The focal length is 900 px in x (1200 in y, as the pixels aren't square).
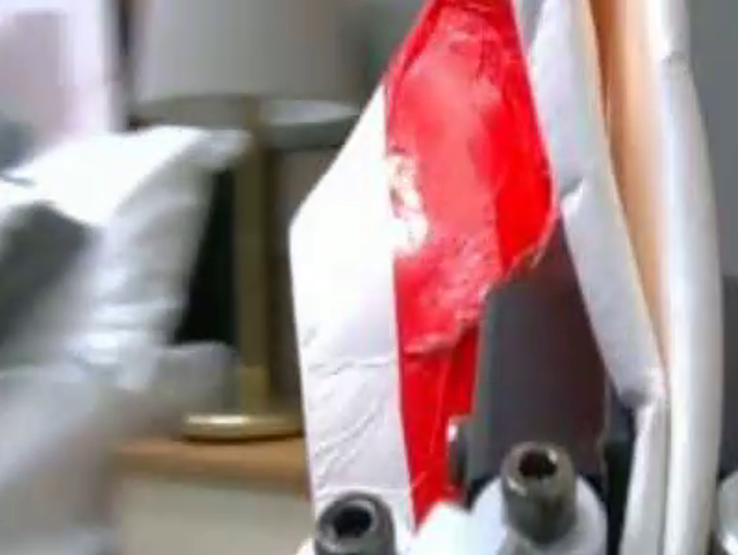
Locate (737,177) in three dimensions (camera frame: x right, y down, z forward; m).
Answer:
(0.446, -0.091, 1.044)

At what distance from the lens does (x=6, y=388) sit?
1215 mm

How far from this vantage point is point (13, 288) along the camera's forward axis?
133.0cm

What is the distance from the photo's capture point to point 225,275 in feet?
4.97

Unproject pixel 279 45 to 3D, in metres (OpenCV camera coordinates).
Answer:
(-0.110, -0.224, 1.215)

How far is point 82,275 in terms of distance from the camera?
4.515ft

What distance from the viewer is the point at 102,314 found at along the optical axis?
4.445ft

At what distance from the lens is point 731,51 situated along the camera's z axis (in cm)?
104.6

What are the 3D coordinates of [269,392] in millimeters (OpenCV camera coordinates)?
(-134, 123, 1335)

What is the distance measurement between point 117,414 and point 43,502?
0.12 m

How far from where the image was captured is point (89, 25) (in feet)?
5.37

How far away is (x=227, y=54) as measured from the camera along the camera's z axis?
120.4cm

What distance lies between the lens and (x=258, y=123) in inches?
53.99
